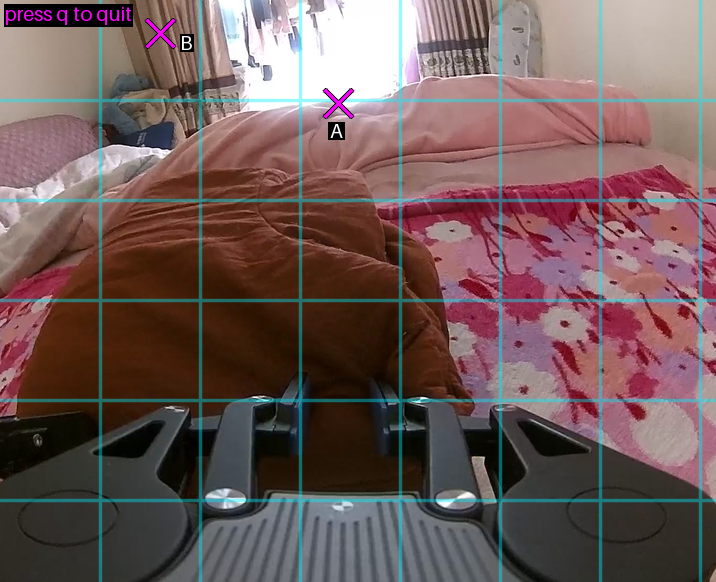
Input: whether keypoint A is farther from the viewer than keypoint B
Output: no
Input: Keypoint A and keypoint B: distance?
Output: about 194.3 centimeters
